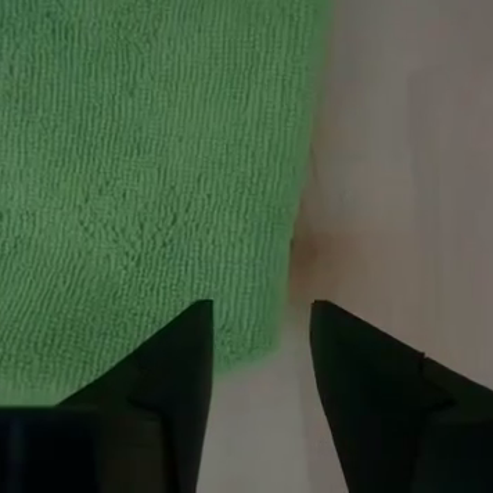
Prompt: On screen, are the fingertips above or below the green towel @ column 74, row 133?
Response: Below

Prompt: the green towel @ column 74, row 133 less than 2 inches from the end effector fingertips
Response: No

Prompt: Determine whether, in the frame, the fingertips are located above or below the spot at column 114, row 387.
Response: Above

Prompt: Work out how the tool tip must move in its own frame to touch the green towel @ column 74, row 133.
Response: 2.4 inches to the left, 1.6 inches up and 2.2 inches forward

